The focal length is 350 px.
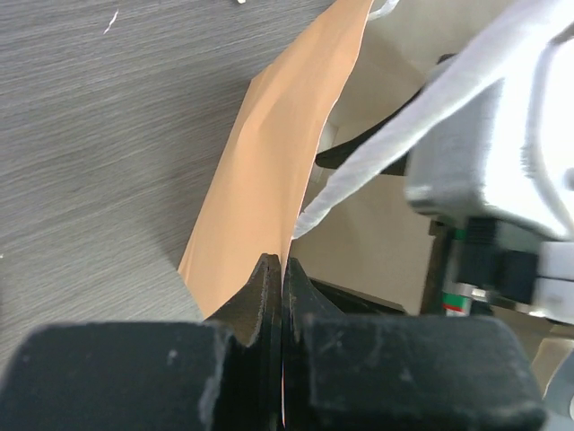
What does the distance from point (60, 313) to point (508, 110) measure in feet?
1.167

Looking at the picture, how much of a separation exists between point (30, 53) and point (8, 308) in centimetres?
21.2

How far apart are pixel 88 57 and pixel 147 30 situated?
0.189 feet

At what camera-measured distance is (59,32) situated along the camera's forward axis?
0.293 m

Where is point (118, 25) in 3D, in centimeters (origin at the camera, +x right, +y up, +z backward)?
(-15.0, 17.0, -31.0)

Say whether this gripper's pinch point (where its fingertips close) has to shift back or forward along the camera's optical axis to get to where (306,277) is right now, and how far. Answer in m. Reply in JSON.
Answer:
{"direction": "back", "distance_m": 0.036}

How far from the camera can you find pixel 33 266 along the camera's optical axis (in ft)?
0.975

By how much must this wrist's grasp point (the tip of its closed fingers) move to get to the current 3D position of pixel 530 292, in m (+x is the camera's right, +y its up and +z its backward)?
(0.100, -0.011, 0.011)

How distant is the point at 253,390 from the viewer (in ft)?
0.185

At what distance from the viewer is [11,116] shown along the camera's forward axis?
0.284m

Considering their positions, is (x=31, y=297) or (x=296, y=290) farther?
(x=31, y=297)

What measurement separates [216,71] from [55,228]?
0.207 metres

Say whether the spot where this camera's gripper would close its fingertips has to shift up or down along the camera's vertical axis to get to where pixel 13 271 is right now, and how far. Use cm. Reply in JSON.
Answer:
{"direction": "down", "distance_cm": 2.7}

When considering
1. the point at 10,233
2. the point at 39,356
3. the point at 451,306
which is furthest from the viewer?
the point at 10,233

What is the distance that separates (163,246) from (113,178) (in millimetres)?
77

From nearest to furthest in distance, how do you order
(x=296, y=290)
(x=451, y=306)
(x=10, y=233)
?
(x=296, y=290) < (x=451, y=306) < (x=10, y=233)

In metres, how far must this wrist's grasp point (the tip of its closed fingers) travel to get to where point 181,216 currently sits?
0.219

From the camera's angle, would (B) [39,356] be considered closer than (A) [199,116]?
Yes

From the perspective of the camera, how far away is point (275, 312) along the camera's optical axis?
0.087m

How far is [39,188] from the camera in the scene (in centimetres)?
29.5

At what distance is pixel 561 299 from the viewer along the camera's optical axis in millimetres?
134

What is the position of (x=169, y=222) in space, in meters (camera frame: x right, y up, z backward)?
(-0.114, -0.005, -0.339)

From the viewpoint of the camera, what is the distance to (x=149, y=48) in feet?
1.052

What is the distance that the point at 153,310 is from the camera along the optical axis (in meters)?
0.339

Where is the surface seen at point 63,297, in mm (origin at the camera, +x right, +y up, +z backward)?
(-198, -71, -307)

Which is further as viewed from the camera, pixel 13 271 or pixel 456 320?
pixel 13 271

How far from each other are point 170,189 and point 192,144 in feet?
0.158
